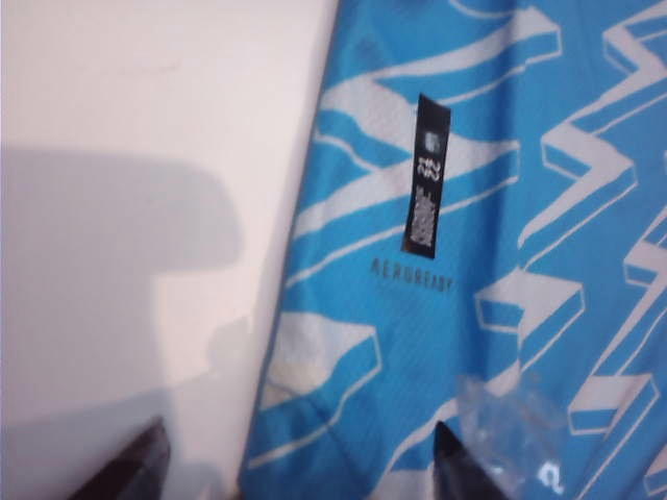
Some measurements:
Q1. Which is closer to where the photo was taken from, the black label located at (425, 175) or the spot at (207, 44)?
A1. The spot at (207, 44)

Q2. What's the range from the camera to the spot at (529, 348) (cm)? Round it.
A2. 18 cm

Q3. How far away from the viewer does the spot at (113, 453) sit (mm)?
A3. 97 mm

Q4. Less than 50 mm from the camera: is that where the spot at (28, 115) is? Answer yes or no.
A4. No

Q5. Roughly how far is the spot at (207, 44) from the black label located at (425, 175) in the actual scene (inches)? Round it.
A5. 3 in

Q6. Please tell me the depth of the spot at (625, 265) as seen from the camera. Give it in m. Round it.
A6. 0.22 m

